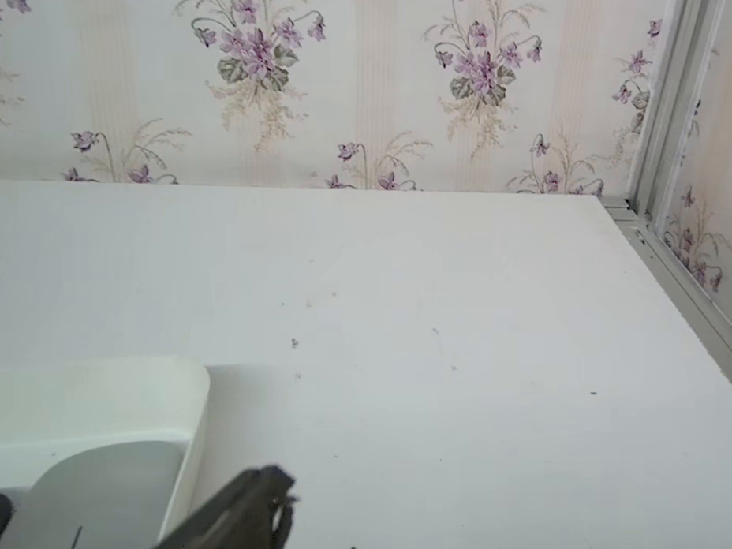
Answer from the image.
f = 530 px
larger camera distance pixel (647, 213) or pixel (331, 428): pixel (647, 213)
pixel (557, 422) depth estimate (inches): 13
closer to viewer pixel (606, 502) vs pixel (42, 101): pixel (606, 502)
